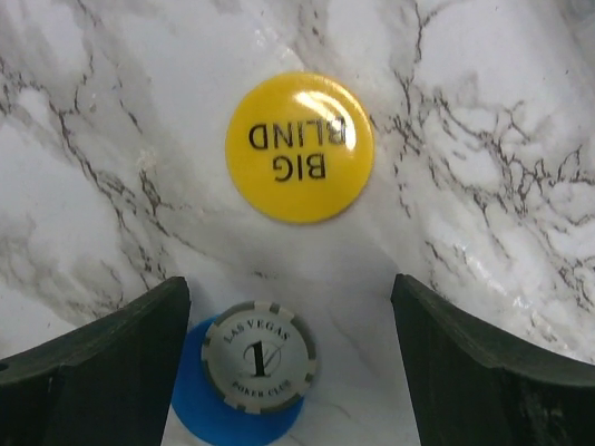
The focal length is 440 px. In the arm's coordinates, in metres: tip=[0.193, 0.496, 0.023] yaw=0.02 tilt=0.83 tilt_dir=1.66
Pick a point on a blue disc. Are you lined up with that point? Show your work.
Blue disc: at (220, 425)
Spot straight below the gripper: (292, 284)
Offset right in the image ≈ -0.026 m
Offset up in the image ≈ -0.050 m
Image right, in the arm's axes = (cos(yaw), sin(yaw)) = (cos(0.02), sin(0.02)) = (1.000, 0.020)
Image up, in the arm's axes = (-sin(yaw), cos(yaw)) = (-0.020, 1.000)
Move = offset right × image right + offset up × image up = -0.026 × (1.000, 0.020) + (-0.050) × (-0.020, 1.000) = (-0.025, -0.051) m
Goal = tip + move = (0.193, 0.496) + (-0.025, -0.051) = (0.168, 0.445) m
Length of the move = √((-0.025)² + (-0.051)²) = 0.057 m
Lined up (within 0.02 m)? 0.057 ≥ 0.02, so no
